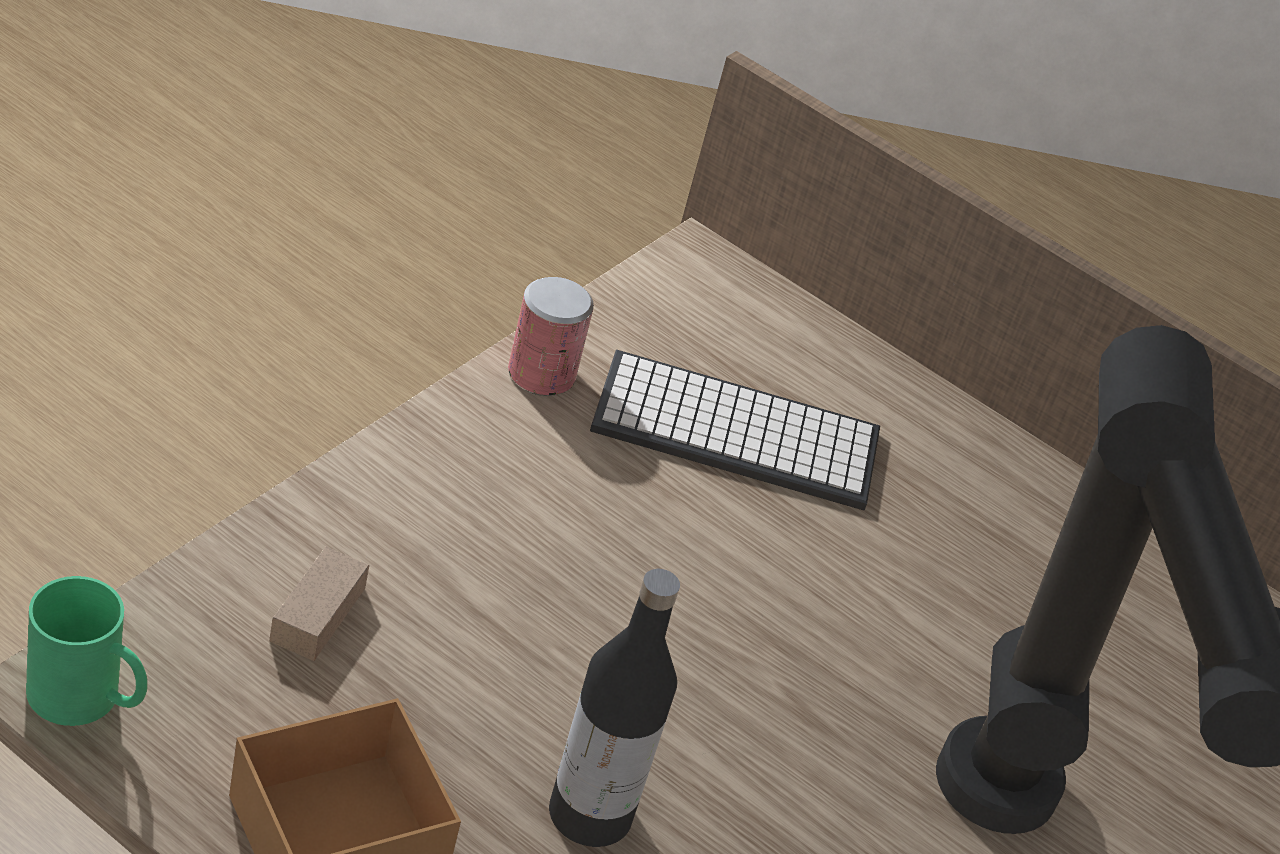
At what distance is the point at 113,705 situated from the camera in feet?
6.458

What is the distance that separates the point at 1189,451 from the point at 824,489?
63.9cm

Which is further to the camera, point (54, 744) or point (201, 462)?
point (201, 462)

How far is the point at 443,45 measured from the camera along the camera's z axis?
14.038 ft

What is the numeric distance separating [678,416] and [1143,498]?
691 mm

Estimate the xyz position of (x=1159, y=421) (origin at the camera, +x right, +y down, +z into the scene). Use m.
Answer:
(0.404, -0.004, 1.743)

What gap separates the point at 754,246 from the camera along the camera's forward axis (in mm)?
2635

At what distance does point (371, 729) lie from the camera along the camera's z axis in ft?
6.392

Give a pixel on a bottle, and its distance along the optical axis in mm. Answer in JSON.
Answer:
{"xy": [618, 723], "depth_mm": 1854}

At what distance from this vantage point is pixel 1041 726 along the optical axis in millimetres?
1982

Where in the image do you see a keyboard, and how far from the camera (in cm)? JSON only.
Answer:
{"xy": [737, 429], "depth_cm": 238.5}

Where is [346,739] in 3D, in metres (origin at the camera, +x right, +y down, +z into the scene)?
(-0.254, 0.271, 1.941)

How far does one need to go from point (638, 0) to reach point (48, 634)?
2.536 meters

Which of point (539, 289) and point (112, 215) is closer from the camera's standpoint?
point (539, 289)

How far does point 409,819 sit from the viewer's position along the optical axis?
194.2 centimetres

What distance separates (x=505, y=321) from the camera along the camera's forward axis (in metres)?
3.717

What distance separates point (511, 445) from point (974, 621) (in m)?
0.507

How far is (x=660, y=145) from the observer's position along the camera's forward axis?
4.183 m
